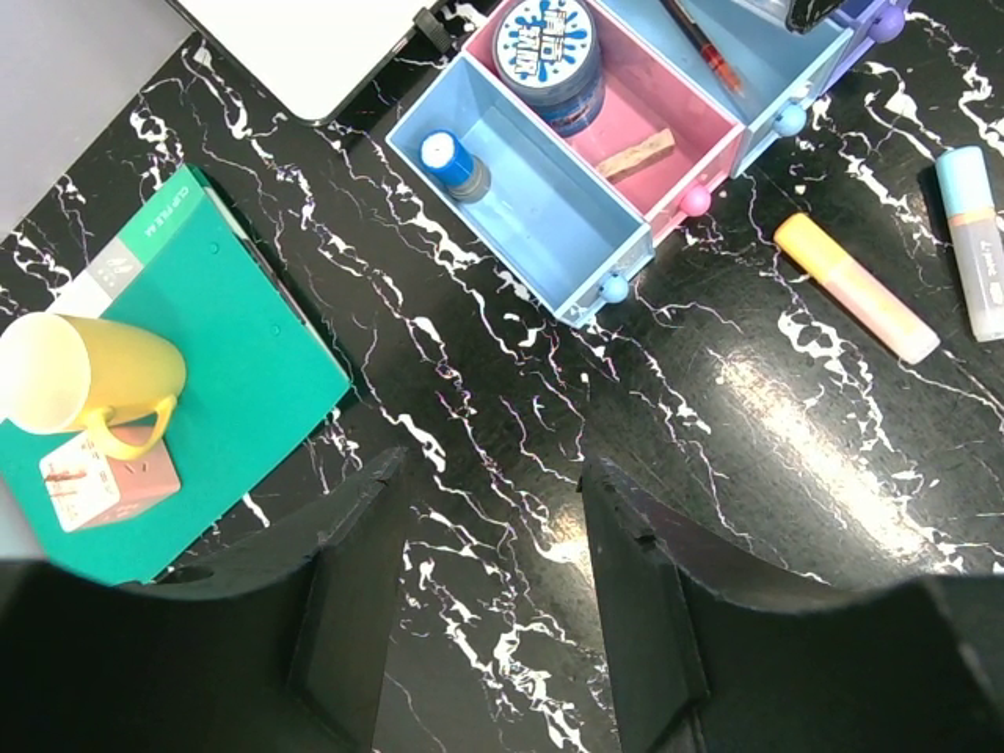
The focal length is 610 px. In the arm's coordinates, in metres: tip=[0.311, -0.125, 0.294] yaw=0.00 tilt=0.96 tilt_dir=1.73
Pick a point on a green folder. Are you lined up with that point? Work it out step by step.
Green folder: pixel (182, 275)
Going straight down, the gripper lands at: (591, 440)
Gap right in the image ~ -0.324 m
Gap up in the image ~ 0.127 m
Image right, in the arm's axes = (cos(yaw), sin(yaw)) = (cos(0.00), sin(0.00)) = (1.000, 0.000)
Image up, in the arm's axes = (-sin(yaw), cos(yaw)) = (0.000, 1.000)
Move = gap right * image right + gap up * image up = -0.324 * (1.000, 0.000) + 0.127 * (0.000, 1.000) = (-0.324, 0.127) m
Goal = tip + move = (0.311, -0.125) + (-0.324, 0.127) = (-0.013, 0.002) m
Length of the move = sqrt((-0.324)**2 + 0.127**2) = 0.348 m
Lined up (within 0.02 m)? 0.348 >= 0.02, so no
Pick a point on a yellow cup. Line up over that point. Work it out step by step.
Yellow cup: pixel (74, 375)
Going straight down, the gripper lands at: (591, 440)
Gap right in the image ~ -0.361 m
Gap up in the image ~ 0.042 m
Image right, in the arm's axes = (cos(yaw), sin(yaw)) = (cos(0.00), sin(0.00)) = (1.000, 0.000)
Image up, in the arm's axes = (-sin(yaw), cos(yaw)) = (0.000, 1.000)
Move = gap right * image right + gap up * image up = -0.361 * (1.000, 0.000) + 0.042 * (0.000, 1.000) = (-0.361, 0.042) m
Goal = tip + move = (0.311, -0.125) + (-0.361, 0.042) = (-0.050, -0.083) m
Length of the move = sqrt((-0.361)**2 + 0.042**2) = 0.363 m
Lined up before the move (within 0.02 m)? 0.363 >= 0.02, so no
